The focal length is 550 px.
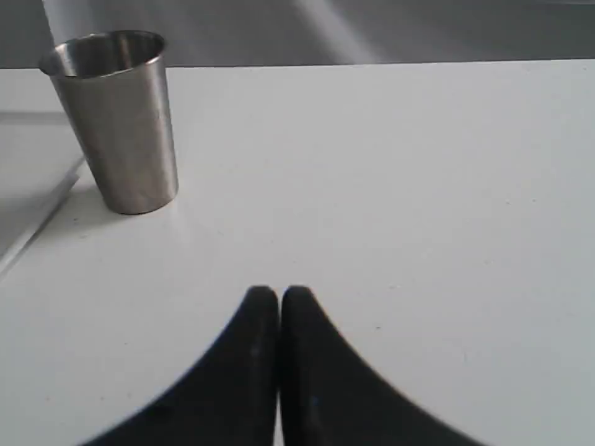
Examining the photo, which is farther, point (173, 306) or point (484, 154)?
point (484, 154)

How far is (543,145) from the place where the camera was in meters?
0.504

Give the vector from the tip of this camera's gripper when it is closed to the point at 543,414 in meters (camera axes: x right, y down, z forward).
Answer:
(0.125, 0.071, 0.164)

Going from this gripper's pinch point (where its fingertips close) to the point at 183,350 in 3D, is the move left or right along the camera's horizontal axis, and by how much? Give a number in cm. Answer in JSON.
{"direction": "left", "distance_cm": 6.3}

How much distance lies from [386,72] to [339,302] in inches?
15.57

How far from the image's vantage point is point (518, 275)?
0.368 meters

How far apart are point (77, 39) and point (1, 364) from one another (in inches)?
9.55

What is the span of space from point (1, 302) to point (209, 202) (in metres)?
0.166

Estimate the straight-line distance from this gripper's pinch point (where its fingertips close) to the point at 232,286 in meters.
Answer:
0.249

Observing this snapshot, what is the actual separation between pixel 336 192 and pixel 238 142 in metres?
0.128

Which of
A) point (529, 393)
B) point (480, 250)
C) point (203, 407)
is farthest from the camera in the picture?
point (480, 250)

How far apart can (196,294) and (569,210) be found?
0.281m

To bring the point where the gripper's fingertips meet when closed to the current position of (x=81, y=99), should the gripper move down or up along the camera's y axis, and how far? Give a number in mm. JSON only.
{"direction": "up", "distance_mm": 107}

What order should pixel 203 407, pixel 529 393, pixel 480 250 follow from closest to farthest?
1. pixel 203 407
2. pixel 529 393
3. pixel 480 250

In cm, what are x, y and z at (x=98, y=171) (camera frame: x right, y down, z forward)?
(-15.1, -3.9, 41.6)

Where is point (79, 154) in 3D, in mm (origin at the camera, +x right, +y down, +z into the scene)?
(-206, -65, 517)

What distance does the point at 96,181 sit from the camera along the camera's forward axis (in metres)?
0.428

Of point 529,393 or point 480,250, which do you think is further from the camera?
point 480,250

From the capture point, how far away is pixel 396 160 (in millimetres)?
494

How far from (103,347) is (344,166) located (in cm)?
25.8

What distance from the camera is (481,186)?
0.455 m

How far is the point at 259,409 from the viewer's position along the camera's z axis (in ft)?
0.235

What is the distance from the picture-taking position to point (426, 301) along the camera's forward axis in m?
0.352

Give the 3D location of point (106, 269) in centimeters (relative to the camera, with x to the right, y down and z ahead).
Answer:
(-13.3, 3.3, 38.3)

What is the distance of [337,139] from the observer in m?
0.531

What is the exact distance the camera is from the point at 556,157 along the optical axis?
48.5 cm
